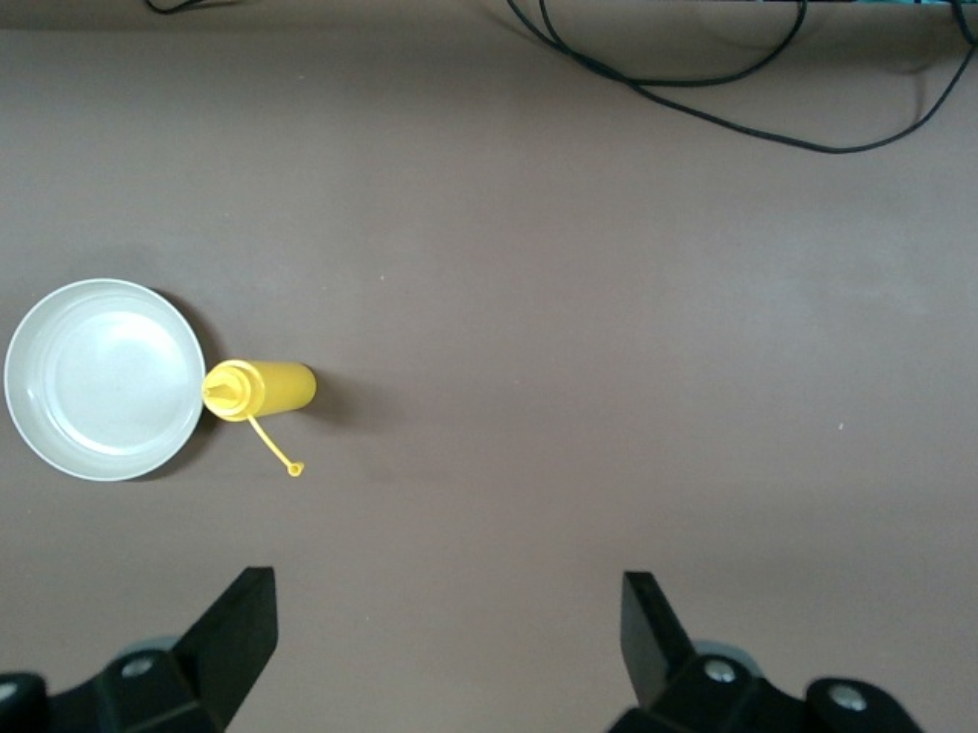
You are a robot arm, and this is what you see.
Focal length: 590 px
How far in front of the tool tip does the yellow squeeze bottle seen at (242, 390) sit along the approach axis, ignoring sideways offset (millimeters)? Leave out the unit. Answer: 287
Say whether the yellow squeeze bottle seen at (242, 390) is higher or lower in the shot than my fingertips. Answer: higher
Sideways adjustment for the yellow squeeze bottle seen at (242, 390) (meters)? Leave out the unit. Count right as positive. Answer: -0.176
